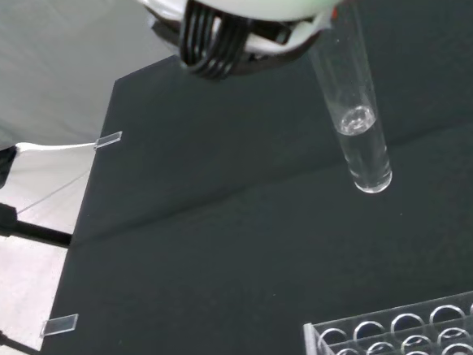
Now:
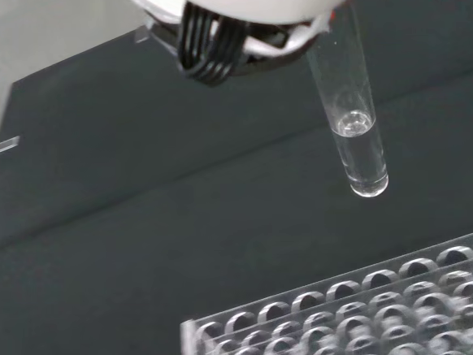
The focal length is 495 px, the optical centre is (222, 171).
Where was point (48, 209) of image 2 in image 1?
[151, 202]
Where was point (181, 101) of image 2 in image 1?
[286, 98]
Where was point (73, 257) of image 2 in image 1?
[177, 250]
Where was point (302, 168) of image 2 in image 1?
[425, 170]
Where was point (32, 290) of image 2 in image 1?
[137, 280]
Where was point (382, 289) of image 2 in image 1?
out of view
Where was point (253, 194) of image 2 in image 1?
[368, 196]
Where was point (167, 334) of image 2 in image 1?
[277, 336]
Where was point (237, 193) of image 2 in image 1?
[350, 194]
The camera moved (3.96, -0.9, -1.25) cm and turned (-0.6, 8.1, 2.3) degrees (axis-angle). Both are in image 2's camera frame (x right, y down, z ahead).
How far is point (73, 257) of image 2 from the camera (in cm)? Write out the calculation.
Same point in image 1: (177, 250)
Lens distortion: small
Without the rotation = (177, 250) rotated by (0.6, -8.1, -2.3) degrees = (108, 250)
Parallax in x = 108 - 73 = 35 px
Pixels from centre = 108 - 222 = -114 px
Depth = (focal length * move right - pixels from centre * move ahead) / parallax = (495 * 3.96 - (-114) * (-1.25)) / 35 = (1960.2 - 142.5) / 35 = 1817.7 / 35 = 51.9 cm
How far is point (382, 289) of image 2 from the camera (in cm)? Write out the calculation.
Same point in image 1: out of view, so can't triangulate
Estimated depth ≈ 37.6 cm
